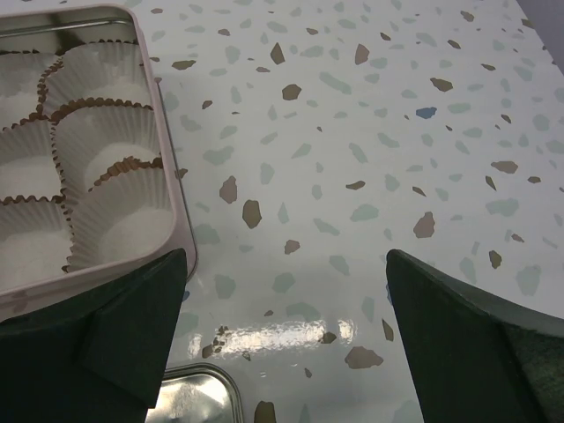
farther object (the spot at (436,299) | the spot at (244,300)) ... the spot at (244,300)
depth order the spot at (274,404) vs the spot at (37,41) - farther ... the spot at (37,41)
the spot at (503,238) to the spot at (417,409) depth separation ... 5.1 cm
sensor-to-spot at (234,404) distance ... 17.4 cm
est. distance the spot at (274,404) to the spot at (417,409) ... 7.5 cm
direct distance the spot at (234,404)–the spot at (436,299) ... 12.3 cm
